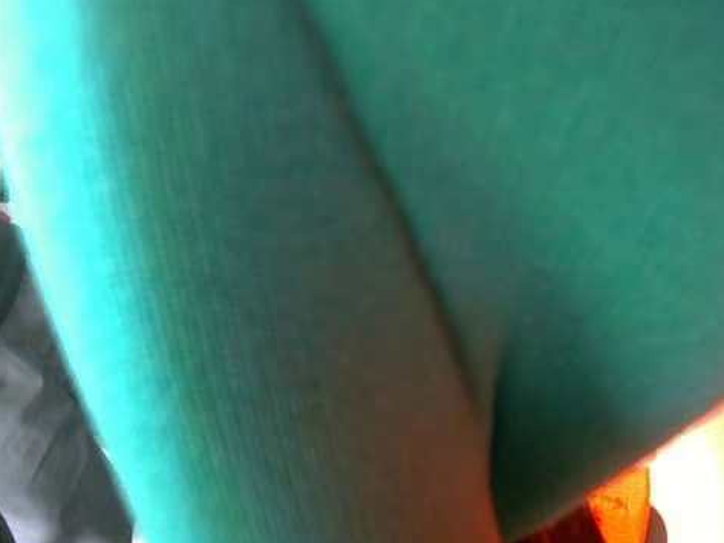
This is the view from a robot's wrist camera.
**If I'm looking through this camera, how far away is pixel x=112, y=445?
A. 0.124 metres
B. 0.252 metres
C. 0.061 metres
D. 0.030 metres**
C

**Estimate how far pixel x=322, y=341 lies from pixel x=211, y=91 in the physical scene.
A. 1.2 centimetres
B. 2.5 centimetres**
B

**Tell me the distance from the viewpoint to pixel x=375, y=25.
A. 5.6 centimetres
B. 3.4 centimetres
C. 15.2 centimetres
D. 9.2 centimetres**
A

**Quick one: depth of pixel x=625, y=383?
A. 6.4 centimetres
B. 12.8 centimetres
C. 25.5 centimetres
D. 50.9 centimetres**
A

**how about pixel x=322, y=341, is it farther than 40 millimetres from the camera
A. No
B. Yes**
B

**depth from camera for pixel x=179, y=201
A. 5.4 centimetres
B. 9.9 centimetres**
A

